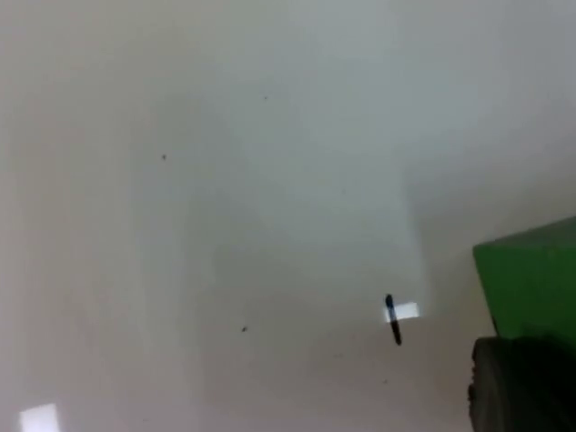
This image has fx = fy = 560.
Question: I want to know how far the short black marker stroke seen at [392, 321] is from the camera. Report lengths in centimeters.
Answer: 14.1

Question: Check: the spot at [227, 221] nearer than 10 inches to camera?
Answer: yes

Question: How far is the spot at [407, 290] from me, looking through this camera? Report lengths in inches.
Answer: 5.6

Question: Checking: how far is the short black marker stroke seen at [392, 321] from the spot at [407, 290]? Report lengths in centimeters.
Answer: 0.9

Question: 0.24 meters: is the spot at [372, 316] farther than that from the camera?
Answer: no

